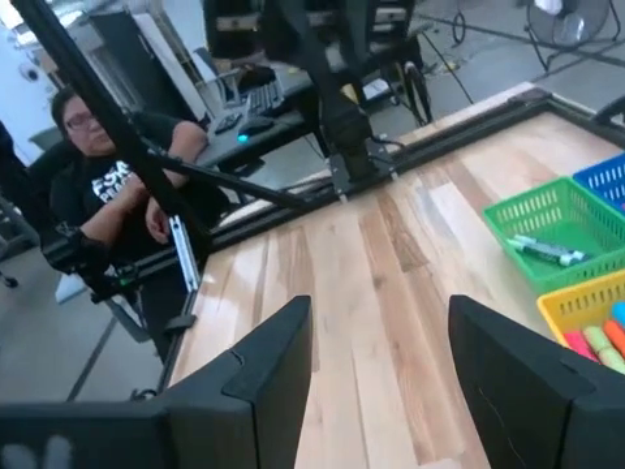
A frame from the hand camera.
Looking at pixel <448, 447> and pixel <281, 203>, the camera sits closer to pixel <448, 447>.
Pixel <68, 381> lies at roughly 232.2 centimeters from the camera.
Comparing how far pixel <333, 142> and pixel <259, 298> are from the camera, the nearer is pixel <259, 298>.
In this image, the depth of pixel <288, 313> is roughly 9.4 centimeters.
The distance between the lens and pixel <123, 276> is 92.7 centimeters.
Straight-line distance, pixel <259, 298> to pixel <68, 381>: 216.2 centimeters.
